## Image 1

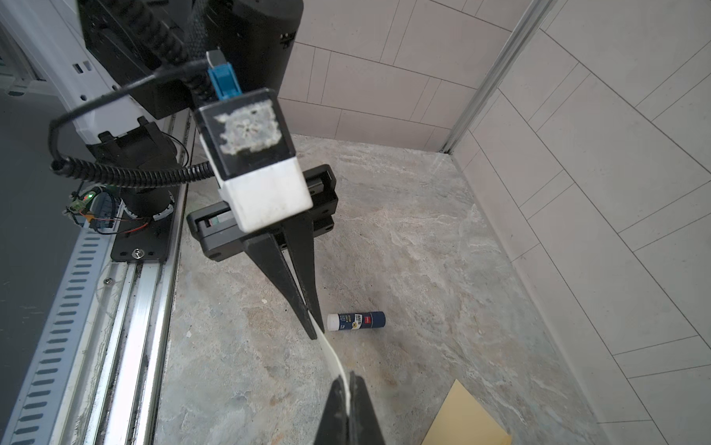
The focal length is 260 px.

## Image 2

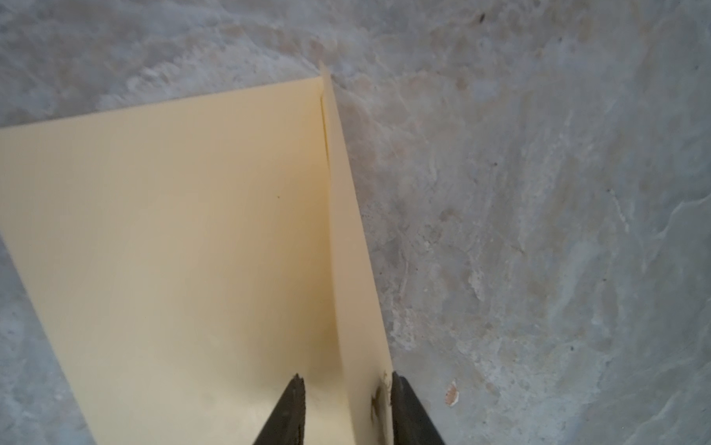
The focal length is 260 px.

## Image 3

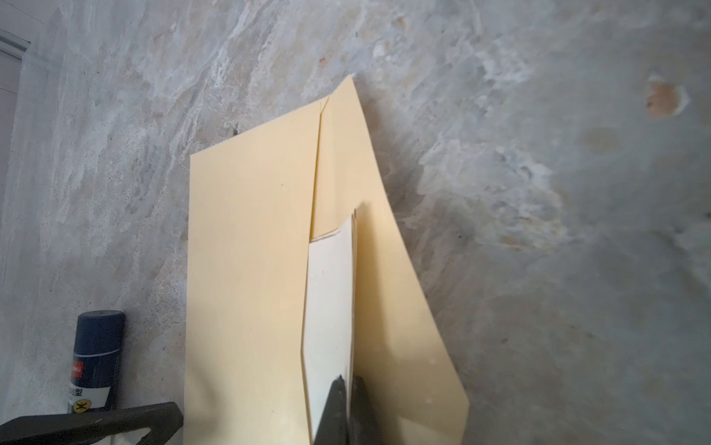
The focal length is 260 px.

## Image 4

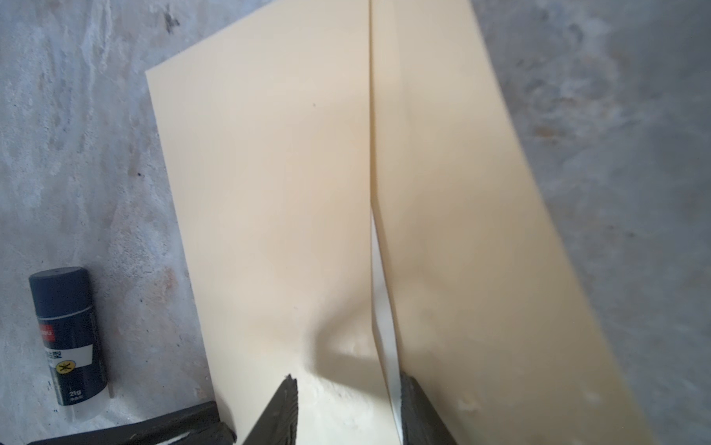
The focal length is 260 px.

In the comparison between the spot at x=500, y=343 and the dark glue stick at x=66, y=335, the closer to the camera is the spot at x=500, y=343.
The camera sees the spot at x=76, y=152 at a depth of 16.2 cm.
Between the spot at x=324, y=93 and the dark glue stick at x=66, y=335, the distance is 21.6 cm.
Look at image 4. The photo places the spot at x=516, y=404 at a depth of 7.9 cm.
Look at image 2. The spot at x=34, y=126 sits 7.8 cm from the camera.
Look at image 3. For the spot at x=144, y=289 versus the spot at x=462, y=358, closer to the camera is the spot at x=462, y=358.
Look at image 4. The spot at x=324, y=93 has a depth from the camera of 9.2 cm.
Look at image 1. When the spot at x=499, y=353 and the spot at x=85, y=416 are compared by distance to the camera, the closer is the spot at x=85, y=416.
